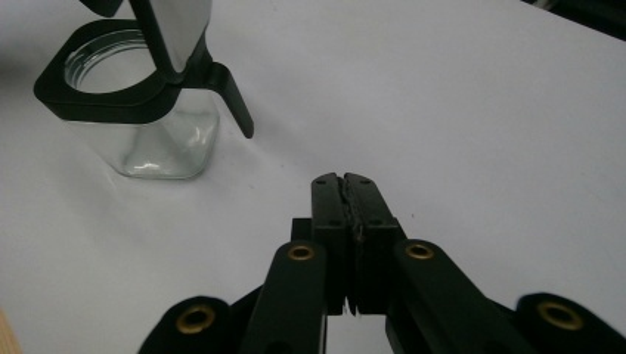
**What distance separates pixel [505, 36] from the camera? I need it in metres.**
Around 0.311 m.

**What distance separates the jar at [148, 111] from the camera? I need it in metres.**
Around 0.169 m.

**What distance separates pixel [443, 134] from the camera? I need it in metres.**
Around 0.251 m.

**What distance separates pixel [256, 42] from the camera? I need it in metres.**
Around 0.312 m.

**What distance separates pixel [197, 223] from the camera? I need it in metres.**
Around 0.217 m.

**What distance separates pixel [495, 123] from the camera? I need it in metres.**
Around 0.256 m.

